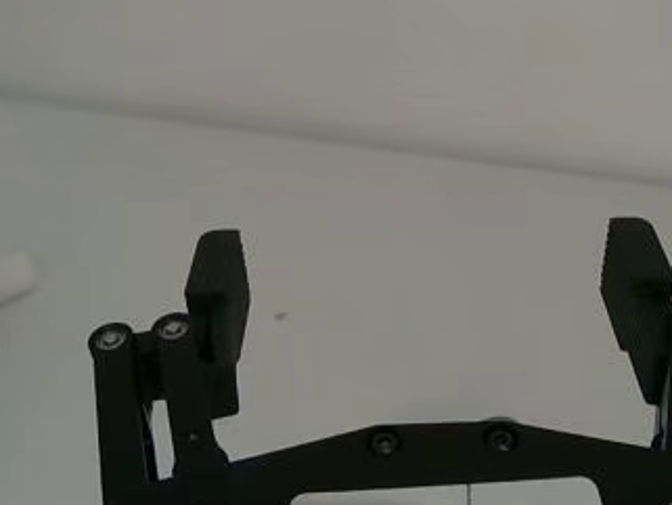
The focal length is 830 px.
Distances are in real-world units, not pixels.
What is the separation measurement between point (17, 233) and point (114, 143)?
9.3cm

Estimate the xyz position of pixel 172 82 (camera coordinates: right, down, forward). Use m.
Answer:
(-0.104, -0.110, 0.530)

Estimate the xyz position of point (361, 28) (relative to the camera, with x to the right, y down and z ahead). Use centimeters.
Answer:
(1.5, -13.3, 47.6)

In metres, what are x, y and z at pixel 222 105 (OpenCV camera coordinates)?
(-0.072, -0.095, 0.532)

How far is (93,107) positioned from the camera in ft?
1.829

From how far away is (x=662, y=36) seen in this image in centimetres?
43.7

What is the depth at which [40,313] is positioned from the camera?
392mm

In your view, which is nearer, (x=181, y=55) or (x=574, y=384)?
(x=574, y=384)

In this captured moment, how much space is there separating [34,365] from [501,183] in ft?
0.868

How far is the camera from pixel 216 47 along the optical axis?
0.507 m

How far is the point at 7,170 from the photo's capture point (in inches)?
18.93

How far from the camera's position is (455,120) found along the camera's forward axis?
1.638ft

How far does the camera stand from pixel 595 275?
41.4cm

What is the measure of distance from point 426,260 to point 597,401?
0.113 metres

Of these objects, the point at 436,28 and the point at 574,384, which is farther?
the point at 436,28

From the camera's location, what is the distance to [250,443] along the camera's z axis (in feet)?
1.109

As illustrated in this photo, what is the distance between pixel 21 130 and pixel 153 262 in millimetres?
161

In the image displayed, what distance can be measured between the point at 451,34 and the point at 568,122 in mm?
89

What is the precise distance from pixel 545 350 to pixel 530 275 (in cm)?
5.1

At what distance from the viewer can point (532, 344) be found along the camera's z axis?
1.241ft
